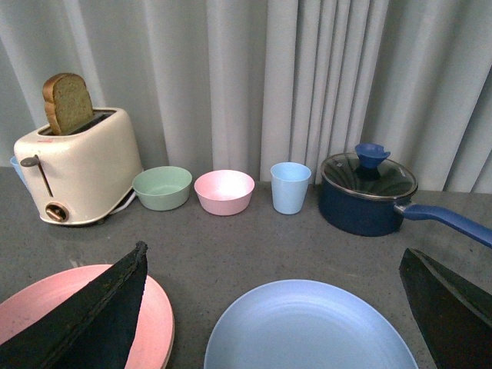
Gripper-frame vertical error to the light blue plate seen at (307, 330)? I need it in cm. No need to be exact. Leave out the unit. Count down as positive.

27

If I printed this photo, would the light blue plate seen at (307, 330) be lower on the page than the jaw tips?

yes

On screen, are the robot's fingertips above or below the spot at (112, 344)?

above

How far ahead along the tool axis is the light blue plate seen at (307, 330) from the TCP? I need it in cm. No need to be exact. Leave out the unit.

16

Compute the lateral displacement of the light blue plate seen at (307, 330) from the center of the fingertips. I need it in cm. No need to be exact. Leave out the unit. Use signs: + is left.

-7

